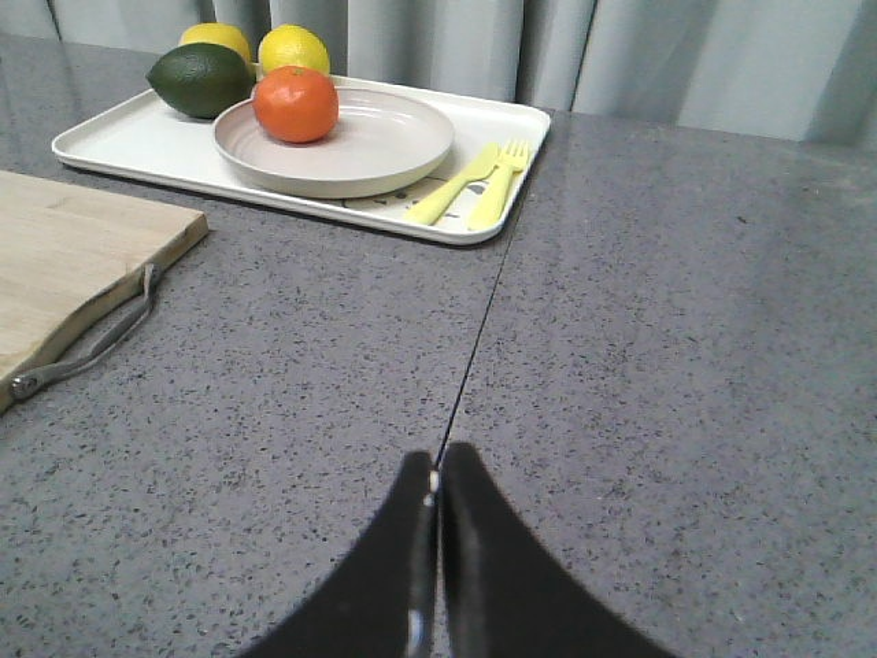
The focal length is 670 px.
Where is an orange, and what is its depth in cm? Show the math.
Pixel: (293, 99)
Opposite edges: (252, 104), (337, 104)
Span in pixels = 337 − 252 = 85 px
Real span ≈ 7.0 cm
Depth = focal length × real span ÷ span in pixels = 670 × 7.0 ÷ 85 = 55.2 cm
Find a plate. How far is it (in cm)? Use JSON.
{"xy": [388, 140], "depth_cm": 60.9}
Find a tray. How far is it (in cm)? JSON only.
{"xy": [139, 140], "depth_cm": 59.0}
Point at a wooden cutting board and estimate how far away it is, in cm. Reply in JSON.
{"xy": [77, 246], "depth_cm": 42.7}
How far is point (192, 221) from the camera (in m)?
0.458
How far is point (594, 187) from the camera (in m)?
0.566
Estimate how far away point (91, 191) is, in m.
0.486
